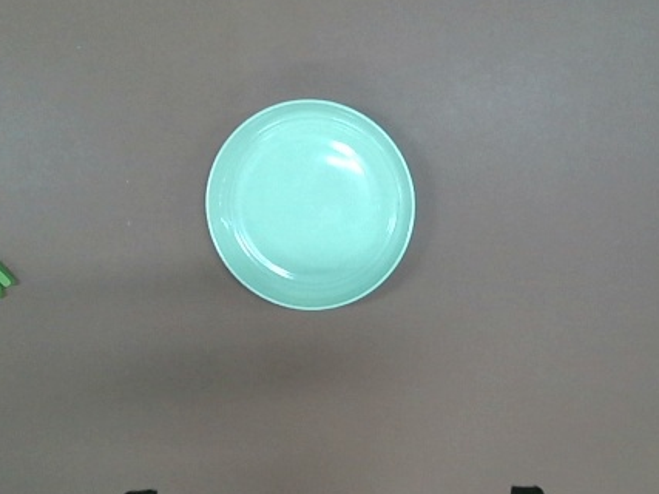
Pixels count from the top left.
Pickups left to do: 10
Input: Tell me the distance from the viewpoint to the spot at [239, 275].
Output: 58.7 centimeters
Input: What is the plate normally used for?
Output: It is normally used for serving or holding food.
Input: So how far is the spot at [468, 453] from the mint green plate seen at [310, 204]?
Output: 30.7 centimeters
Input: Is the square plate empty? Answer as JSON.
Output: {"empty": true, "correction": "The plate is round, not square."}
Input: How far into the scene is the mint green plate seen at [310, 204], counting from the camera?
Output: 59.1 centimeters
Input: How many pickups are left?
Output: There are 10 pickups left to do.
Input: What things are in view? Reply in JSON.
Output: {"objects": ["mint green plate", "green object at the left edge", "dark tips at the bottom edge", "plain grey-brown surface"]}
